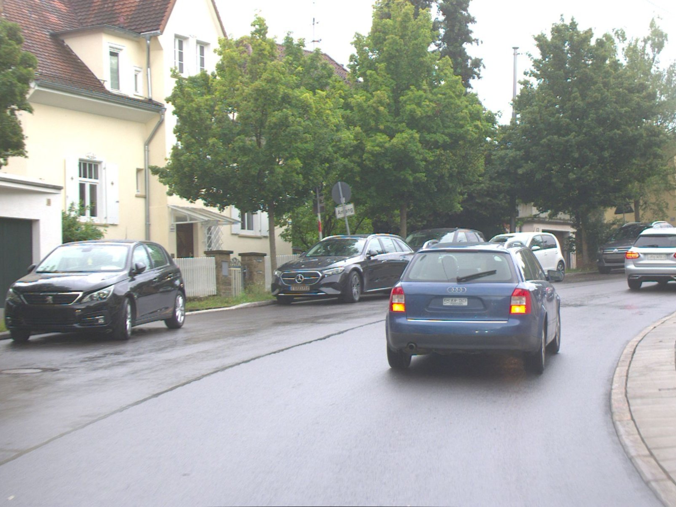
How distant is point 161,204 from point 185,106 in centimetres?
676

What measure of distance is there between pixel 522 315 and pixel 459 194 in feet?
88.9

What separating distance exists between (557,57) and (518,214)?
231 inches

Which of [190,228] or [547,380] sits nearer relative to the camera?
[547,380]

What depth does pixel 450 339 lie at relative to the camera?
14.8 metres

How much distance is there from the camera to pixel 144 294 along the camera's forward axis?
2118 cm

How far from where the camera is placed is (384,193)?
39.6 metres

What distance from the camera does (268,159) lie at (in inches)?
1324

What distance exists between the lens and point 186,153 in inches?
1313

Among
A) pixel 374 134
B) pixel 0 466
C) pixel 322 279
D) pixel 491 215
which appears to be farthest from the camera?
pixel 491 215

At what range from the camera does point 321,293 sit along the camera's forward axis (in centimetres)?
3106

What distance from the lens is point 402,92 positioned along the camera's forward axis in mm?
40224

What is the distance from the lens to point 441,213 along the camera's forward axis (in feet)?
139

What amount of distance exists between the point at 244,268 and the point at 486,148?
8.27 metres

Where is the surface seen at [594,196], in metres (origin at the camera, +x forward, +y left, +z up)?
(50.69, -8.96, 1.97)

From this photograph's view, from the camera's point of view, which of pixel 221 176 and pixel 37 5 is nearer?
pixel 221 176

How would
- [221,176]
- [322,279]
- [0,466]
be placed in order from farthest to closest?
1. [221,176]
2. [322,279]
3. [0,466]

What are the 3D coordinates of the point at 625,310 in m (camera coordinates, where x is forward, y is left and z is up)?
(27.50, -5.46, -1.07)

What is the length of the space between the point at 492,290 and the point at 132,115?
25.8 metres

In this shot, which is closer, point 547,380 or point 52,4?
point 547,380

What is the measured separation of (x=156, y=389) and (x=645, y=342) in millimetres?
8449

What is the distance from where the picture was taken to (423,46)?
40756 millimetres

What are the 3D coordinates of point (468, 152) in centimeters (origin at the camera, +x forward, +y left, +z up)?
(4045, -364, 281)
